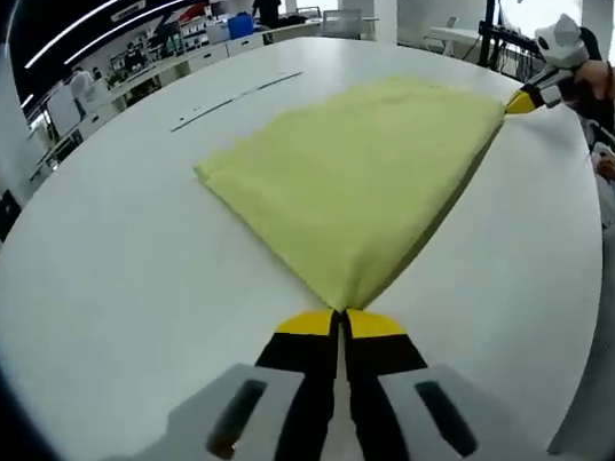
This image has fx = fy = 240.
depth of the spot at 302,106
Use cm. 30.0 cm
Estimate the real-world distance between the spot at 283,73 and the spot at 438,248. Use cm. 48.1 cm
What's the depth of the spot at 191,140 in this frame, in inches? 11.8 in
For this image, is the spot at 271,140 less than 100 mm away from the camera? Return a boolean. false
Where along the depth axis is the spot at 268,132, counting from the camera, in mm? 262 mm
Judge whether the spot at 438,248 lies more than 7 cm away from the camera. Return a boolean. true
